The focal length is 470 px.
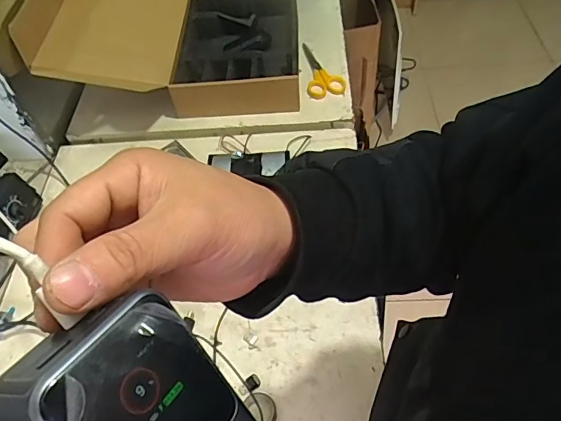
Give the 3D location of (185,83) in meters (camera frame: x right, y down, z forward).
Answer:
(-0.181, -0.240, 0.892)

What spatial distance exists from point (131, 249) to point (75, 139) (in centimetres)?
86.0

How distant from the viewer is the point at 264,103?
3.063 ft

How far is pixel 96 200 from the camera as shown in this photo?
188 mm

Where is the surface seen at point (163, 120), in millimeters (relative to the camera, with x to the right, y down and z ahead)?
(-236, -182, 951)

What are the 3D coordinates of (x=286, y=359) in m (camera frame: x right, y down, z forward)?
(0.008, 0.208, 0.656)

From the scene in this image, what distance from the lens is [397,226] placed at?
294 mm

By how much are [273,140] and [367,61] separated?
58.7 centimetres

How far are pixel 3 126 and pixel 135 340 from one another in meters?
0.850

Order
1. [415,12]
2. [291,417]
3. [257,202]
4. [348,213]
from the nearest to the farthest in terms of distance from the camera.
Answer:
[257,202], [348,213], [291,417], [415,12]

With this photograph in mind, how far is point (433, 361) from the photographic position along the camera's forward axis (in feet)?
1.070

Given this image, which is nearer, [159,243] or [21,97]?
[159,243]

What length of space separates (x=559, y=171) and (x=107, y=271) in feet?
0.718

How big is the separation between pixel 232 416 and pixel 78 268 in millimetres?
75

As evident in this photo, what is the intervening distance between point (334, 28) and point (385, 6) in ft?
2.464

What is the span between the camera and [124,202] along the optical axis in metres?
0.196

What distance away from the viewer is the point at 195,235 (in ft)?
0.590

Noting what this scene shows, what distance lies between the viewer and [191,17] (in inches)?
39.54

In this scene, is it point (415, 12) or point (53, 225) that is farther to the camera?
point (415, 12)

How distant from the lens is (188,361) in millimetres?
162

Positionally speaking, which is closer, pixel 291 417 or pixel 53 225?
pixel 53 225

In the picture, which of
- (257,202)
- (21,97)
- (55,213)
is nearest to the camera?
(55,213)

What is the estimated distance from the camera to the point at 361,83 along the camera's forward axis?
1.424 meters
